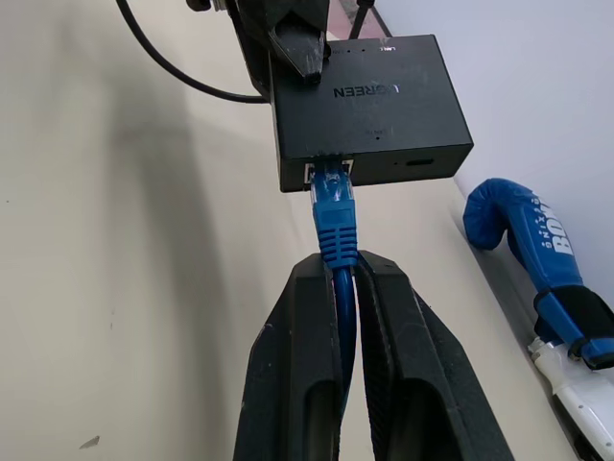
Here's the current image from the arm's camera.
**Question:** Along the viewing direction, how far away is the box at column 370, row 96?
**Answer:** 12 cm

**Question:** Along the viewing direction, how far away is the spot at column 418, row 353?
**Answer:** 6 cm

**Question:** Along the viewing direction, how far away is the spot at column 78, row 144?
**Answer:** 21 cm

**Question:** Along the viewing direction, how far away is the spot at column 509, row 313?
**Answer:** 52 cm

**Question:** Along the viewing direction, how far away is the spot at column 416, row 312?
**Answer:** 7 cm

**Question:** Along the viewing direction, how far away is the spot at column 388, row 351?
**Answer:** 6 cm

